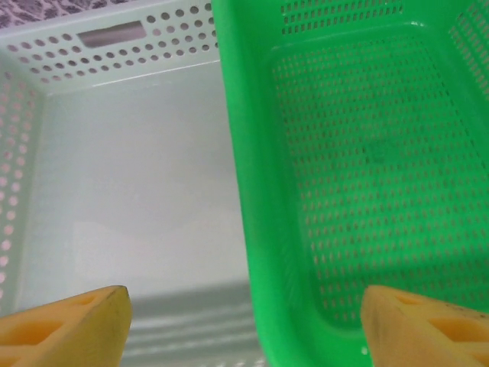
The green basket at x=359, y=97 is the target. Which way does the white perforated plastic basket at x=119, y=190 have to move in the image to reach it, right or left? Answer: right
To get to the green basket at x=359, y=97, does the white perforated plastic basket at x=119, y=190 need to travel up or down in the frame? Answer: up
